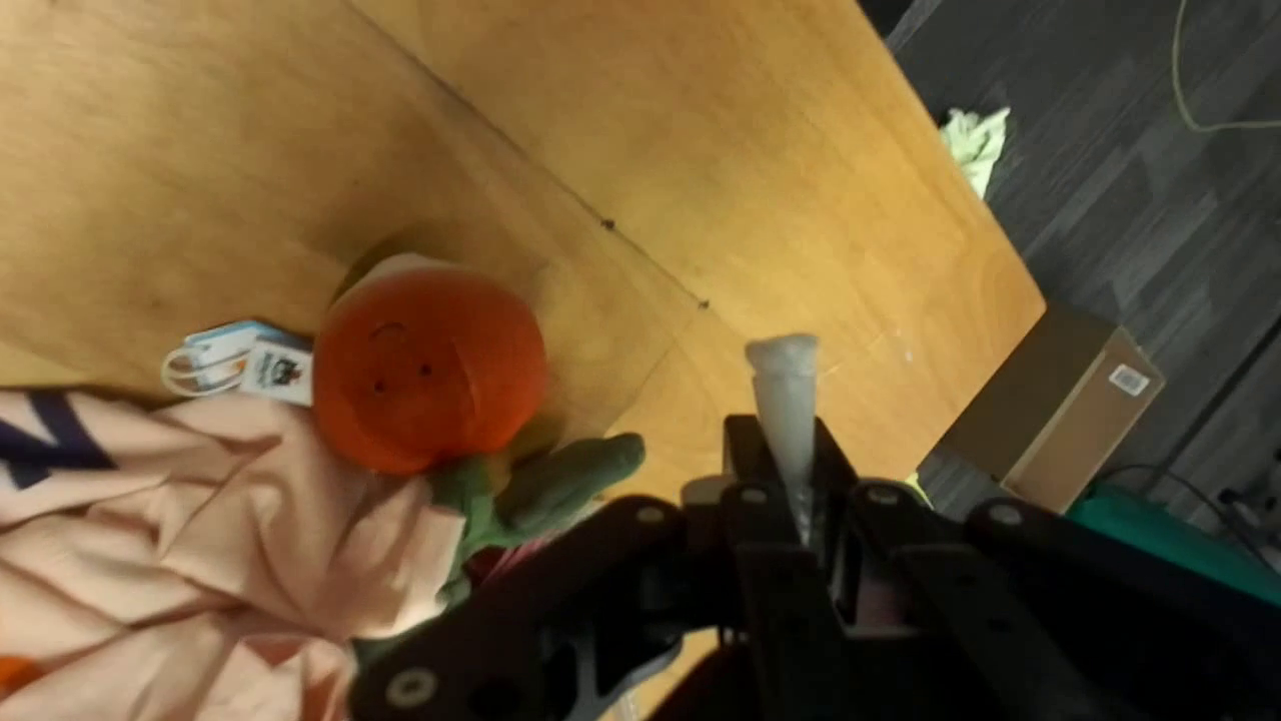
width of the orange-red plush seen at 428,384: 7.8 cm
